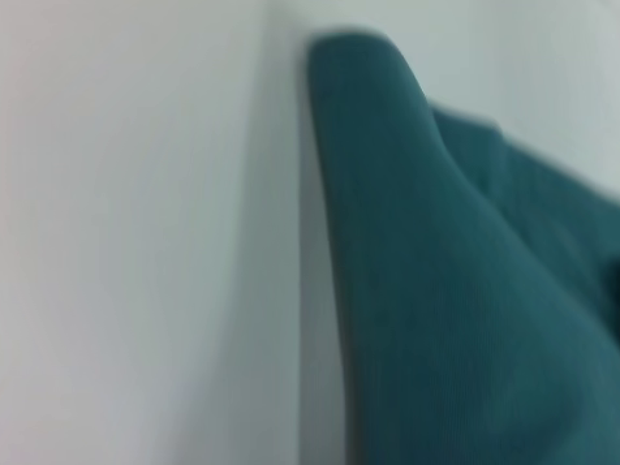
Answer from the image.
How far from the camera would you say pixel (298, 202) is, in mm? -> Close to 242 millimetres.
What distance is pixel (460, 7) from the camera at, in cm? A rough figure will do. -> Maybe 35 centimetres.
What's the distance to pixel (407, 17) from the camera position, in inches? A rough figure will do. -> The camera is 12 inches from pixel (407, 17).
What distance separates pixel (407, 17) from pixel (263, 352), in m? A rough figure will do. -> Around 0.16 metres, point to point.
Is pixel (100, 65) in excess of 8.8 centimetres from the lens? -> Yep.
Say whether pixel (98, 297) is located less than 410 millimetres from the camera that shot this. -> Yep.
